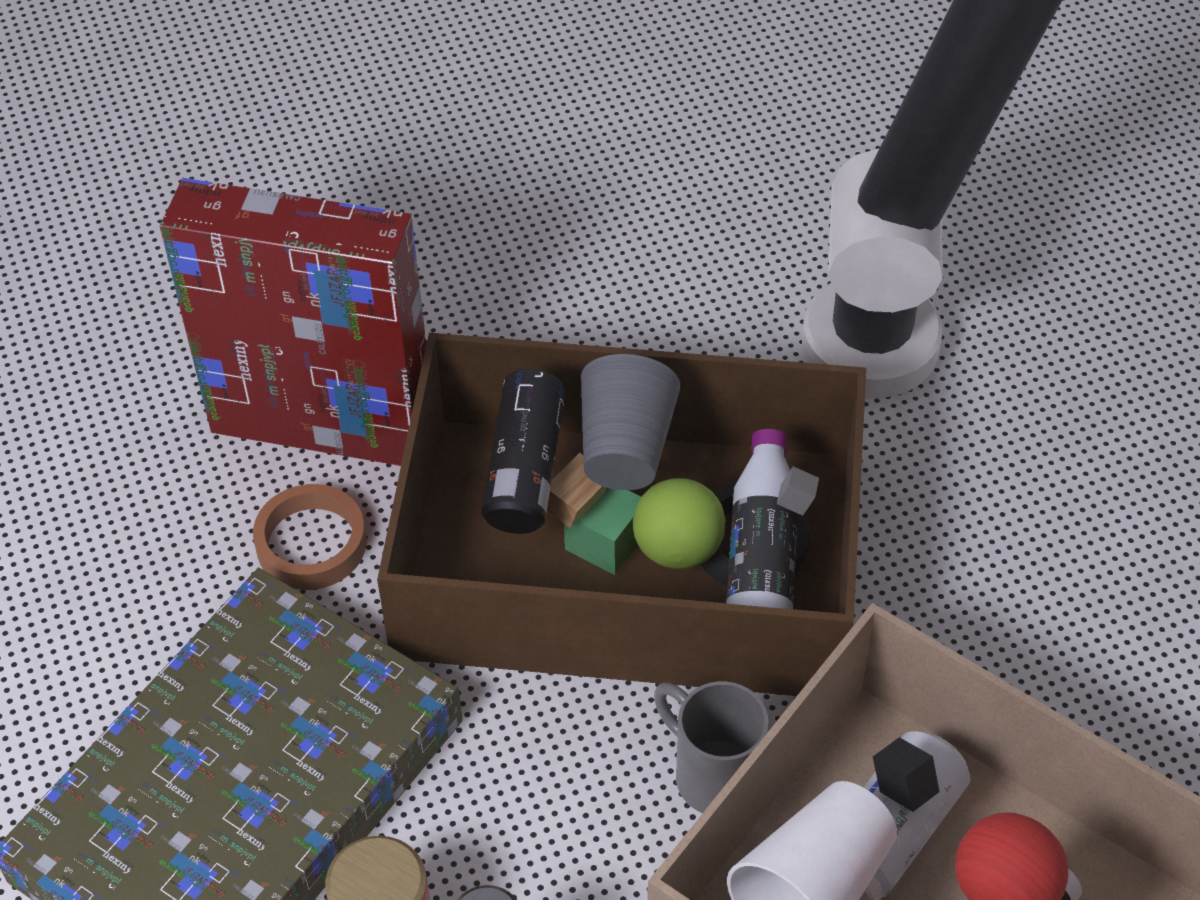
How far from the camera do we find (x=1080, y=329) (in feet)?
6.714

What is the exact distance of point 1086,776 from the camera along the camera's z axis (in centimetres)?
168.2

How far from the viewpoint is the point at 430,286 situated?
2.087m

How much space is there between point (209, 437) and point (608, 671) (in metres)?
0.445

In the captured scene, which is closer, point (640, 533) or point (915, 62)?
point (640, 533)

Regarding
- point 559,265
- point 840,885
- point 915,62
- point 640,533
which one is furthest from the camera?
point 915,62

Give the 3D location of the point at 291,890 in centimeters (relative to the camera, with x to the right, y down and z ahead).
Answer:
(-23.4, 33.4, 165.3)

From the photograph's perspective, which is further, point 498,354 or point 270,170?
point 270,170

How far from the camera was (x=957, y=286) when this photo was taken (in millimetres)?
2081

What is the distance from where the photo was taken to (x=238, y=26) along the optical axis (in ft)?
7.588

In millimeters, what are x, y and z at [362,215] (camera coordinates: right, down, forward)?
(-193, -190, 1767)

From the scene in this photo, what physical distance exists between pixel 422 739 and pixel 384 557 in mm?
149

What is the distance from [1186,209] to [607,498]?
2.263ft

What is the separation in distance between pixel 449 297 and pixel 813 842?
731 mm

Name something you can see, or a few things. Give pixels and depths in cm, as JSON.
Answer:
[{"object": "block", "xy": [797, 490], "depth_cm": 179.6}]

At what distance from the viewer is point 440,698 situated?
174.8 centimetres

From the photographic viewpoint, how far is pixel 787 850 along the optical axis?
61.43 inches

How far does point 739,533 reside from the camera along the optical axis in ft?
5.961
